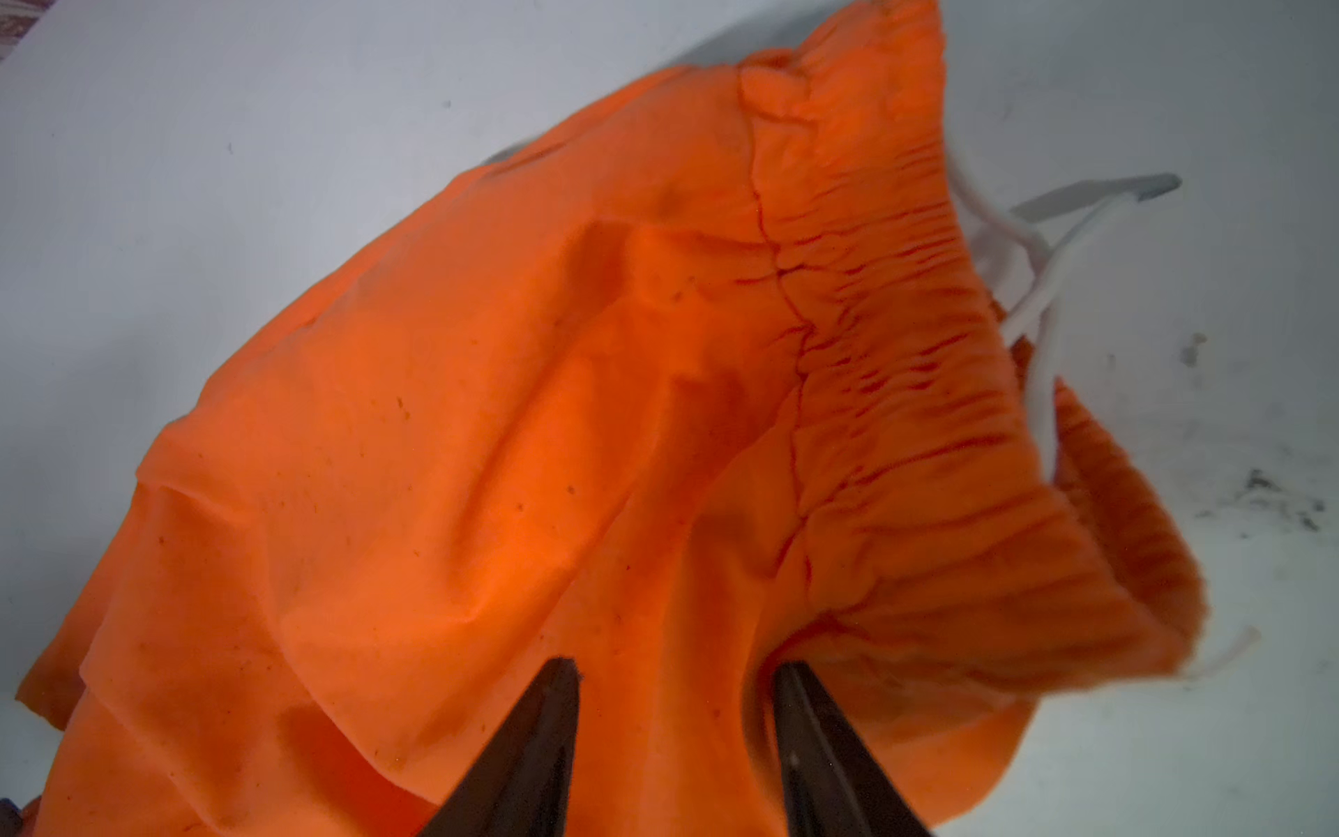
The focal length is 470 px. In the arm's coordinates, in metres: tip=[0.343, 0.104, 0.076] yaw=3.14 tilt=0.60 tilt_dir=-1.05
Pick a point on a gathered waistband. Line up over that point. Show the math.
Gathered waistband: at (905, 363)
Spot straight below the gripper: (702, 637)
Error right in the image ≈ 0.048 m
Error up in the image ≈ 0.062 m
Image right, in the arm's axes = (cos(yaw), sin(yaw)) = (cos(3.14), sin(3.14)) = (-1.000, 0.002)
Image up, in the arm's axes = (-sin(yaw), cos(yaw)) = (-0.002, -1.000)
Move = error right × image right + error up × image up = 0.048 × (-1.000, 0.002) + 0.062 × (-0.002, -1.000) = (-0.048, -0.062) m
New position = tip + move = (0.343, 0.104) + (-0.048, -0.062) = (0.295, 0.042) m
Length of the move = √((-0.048)² + (-0.062)²) = 0.078 m
Lined up before the move (within 0.02 m)? 0.078 ≥ 0.02, so no
